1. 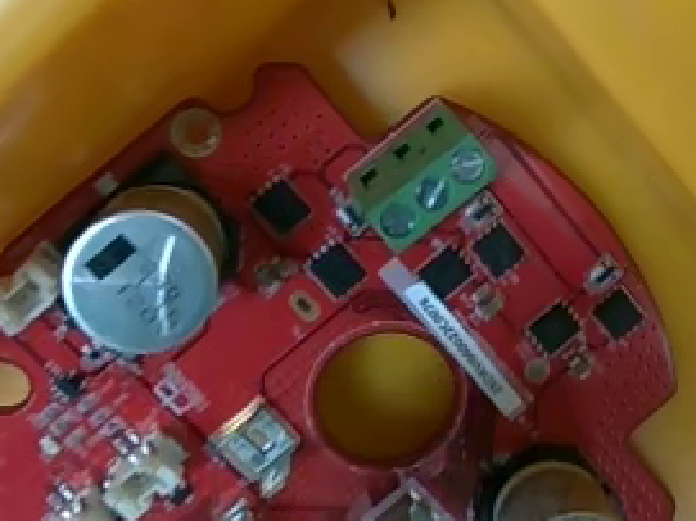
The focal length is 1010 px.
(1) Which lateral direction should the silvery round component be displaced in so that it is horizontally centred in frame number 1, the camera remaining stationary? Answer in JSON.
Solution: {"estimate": "right"}
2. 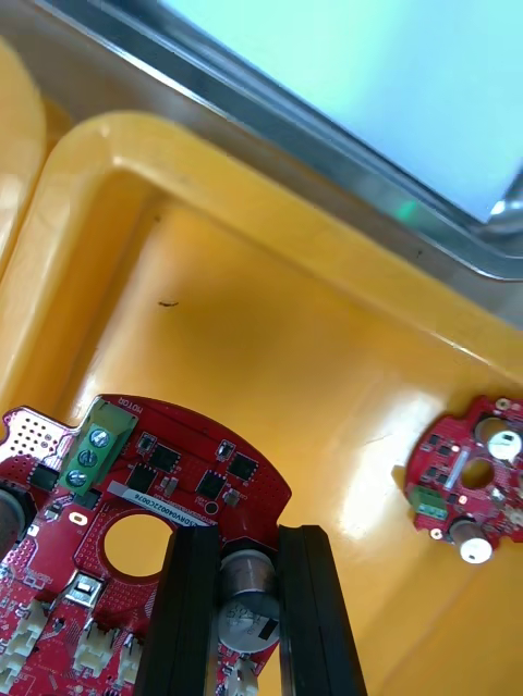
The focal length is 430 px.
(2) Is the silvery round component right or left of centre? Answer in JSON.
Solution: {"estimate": "right"}
